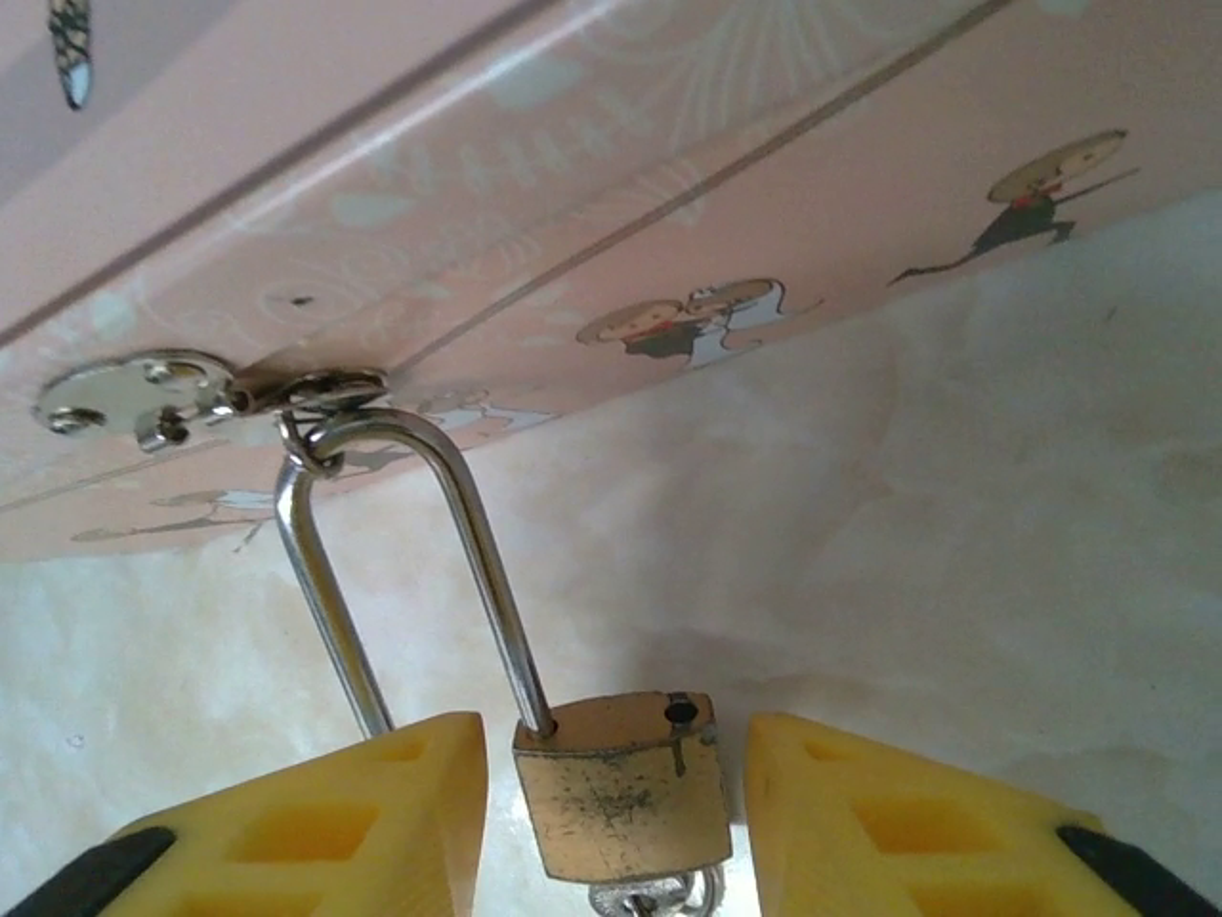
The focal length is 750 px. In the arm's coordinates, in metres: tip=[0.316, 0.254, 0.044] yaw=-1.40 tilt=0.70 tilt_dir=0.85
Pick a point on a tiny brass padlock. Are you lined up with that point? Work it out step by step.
Tiny brass padlock: pixel (621, 791)
Spot straight below the gripper: (671, 718)
Gap right in the image ≈ -0.006 m
Gap up in the image ≈ -0.010 m
Image right, in the arm's axes = (cos(yaw), sin(yaw)) = (cos(-1.40), sin(-1.40)) = (0.170, -0.985)
Image up, in the arm's axes = (-sin(yaw), cos(yaw)) = (0.985, 0.170)
Move = gap right × image right + gap up × image up = -0.006 × (0.170, -0.985) + (-0.010) × (0.985, 0.170) = (-0.011, 0.004) m
Target = tip + move = (0.316, 0.254) + (-0.011, 0.004) = (0.305, 0.258) m
Distance to move = √((-0.011)² + 0.004²) = 0.012 m
Lined up (within 0.02 m)? 0.012 < 0.02, so yes
